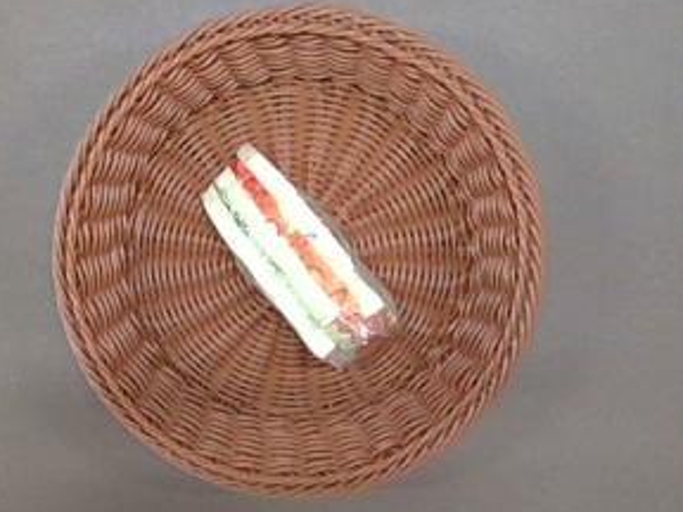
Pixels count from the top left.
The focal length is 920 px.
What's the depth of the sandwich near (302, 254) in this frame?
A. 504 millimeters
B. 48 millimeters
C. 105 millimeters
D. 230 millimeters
A
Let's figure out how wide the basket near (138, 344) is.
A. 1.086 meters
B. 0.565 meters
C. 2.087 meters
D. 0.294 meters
D
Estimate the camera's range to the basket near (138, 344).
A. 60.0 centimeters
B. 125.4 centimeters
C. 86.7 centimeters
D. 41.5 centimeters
A
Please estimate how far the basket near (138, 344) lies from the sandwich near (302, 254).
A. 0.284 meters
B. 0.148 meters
B
